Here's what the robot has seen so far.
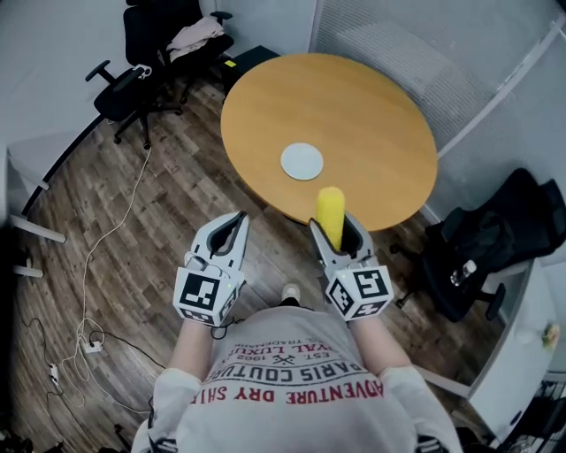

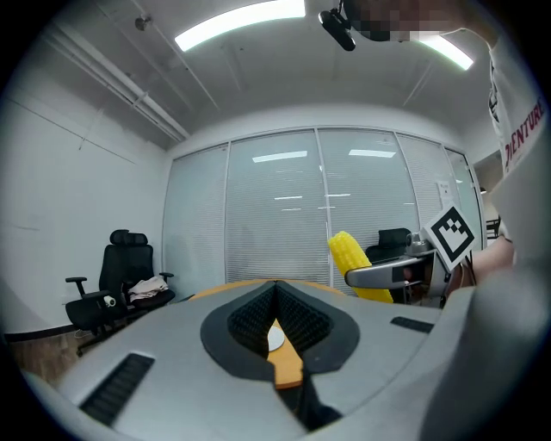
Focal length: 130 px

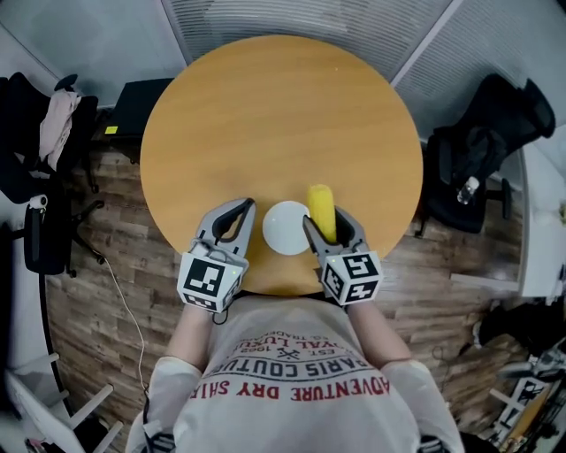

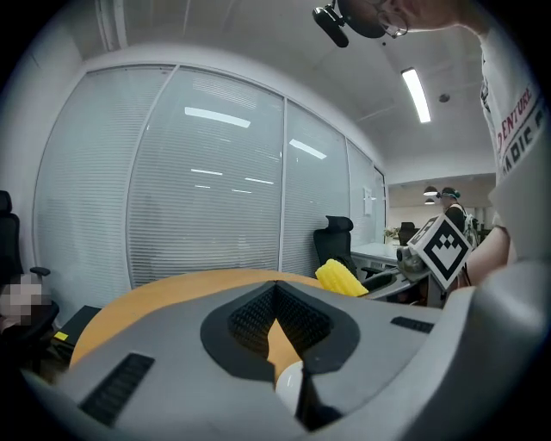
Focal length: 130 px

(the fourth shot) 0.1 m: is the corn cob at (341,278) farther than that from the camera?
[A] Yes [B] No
A

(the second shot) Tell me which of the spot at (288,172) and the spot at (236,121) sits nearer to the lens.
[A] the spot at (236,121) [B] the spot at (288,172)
B

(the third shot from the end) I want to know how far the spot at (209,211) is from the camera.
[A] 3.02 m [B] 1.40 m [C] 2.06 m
B

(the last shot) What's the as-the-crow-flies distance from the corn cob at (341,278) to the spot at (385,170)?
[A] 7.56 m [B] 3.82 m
B

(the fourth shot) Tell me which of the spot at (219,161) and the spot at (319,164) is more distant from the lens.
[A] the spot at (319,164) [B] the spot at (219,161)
A

